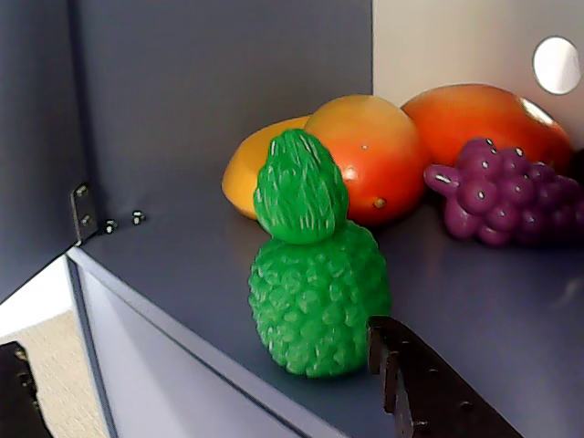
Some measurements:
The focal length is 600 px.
Would you say the mango seen at 379,164 sits under 60 cm away from the camera? Return a boolean.
True

Would you say point 370,67 sits under 99 cm away from the camera? Return a boolean.
True

Would you say point 221,219 sits under 20 cm away from the camera? Return a boolean.
False

Would you say point 281,109 sits under 20 cm away from the camera? Return a boolean.
False

Would you say point 173,253 sits under 22 cm away from the camera? Return a boolean.
False

